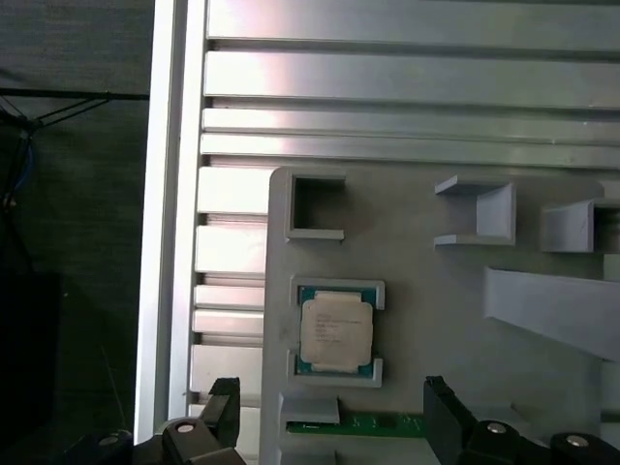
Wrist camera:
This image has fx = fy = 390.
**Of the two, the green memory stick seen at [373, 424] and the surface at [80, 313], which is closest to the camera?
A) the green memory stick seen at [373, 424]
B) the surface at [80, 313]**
A

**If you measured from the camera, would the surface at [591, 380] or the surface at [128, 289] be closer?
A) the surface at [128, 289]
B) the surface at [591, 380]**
B

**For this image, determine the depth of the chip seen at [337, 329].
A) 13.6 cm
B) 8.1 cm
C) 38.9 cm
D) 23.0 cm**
D

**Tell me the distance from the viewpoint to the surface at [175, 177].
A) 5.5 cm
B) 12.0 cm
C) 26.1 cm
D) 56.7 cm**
C

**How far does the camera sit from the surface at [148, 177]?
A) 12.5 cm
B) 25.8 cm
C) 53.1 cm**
B

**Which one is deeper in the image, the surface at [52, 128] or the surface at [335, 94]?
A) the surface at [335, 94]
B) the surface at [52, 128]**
B

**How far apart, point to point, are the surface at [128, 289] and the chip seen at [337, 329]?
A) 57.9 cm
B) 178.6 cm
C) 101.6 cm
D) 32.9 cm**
C

